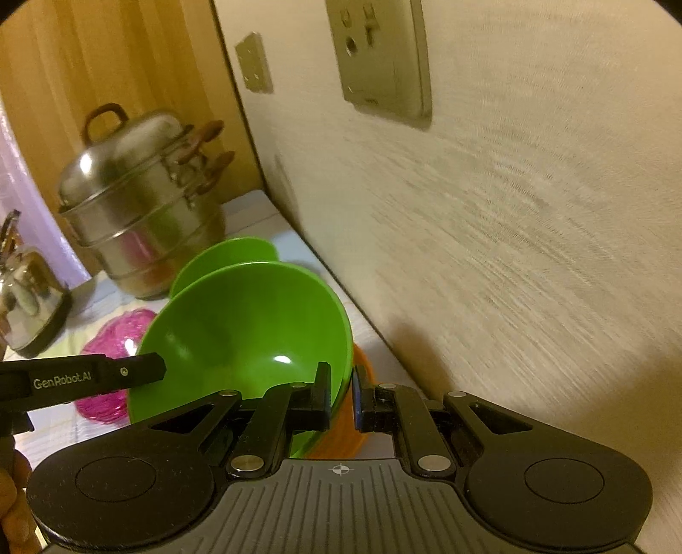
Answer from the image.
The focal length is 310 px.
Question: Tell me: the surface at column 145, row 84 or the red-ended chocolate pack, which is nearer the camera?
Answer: Not in view

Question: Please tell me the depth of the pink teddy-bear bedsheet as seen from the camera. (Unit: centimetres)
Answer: Not in the image

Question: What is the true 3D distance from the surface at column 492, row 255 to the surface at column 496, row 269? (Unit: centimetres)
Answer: Approx. 0.8 cm

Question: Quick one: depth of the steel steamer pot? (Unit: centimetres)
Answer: Approx. 38.6 cm

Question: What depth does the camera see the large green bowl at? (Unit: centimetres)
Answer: Approx. 20.7 cm

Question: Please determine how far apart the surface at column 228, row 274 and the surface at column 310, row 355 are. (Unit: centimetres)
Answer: Approx. 7.3 cm

